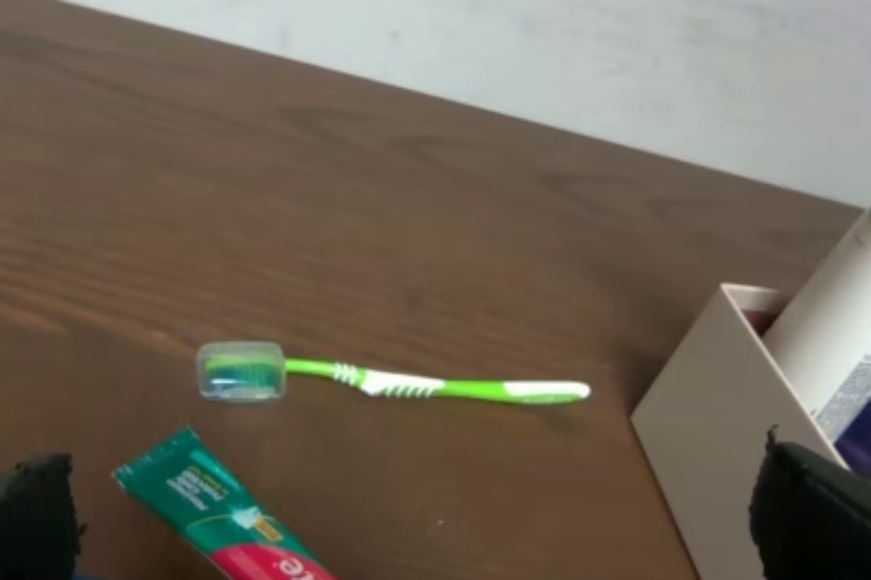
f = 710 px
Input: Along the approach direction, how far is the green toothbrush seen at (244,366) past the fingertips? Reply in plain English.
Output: Around 178 millimetres to go.
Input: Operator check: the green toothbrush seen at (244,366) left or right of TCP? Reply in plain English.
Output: The answer is left.
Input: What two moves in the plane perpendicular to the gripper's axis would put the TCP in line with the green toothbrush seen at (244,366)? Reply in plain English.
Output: It's 67 millimetres to the left and 114 millimetres down.
